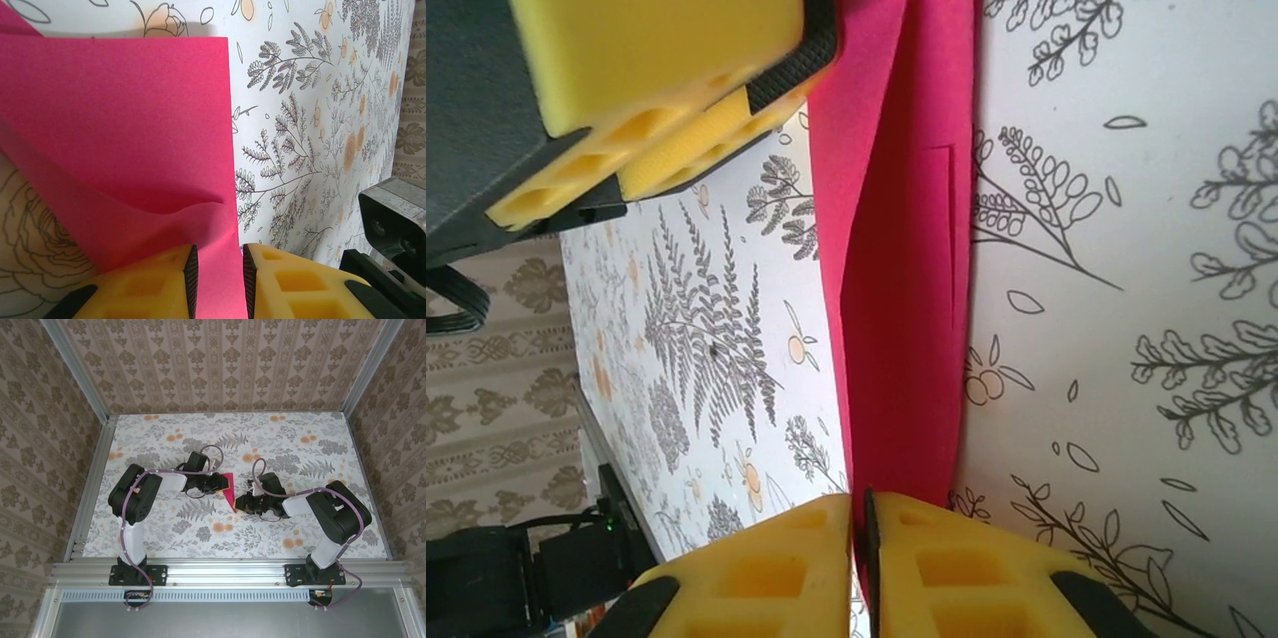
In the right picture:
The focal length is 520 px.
[request] In gripper-forward terms, how far away is the sheet seen at (906, 266) from the tips?
[reply] About 1.8 cm along the axis.
[request] As viewed from the wrist camera, by how much is the sheet seen at (906, 266) above or below the gripper's line?
[reply] Should be 4.1 cm up.
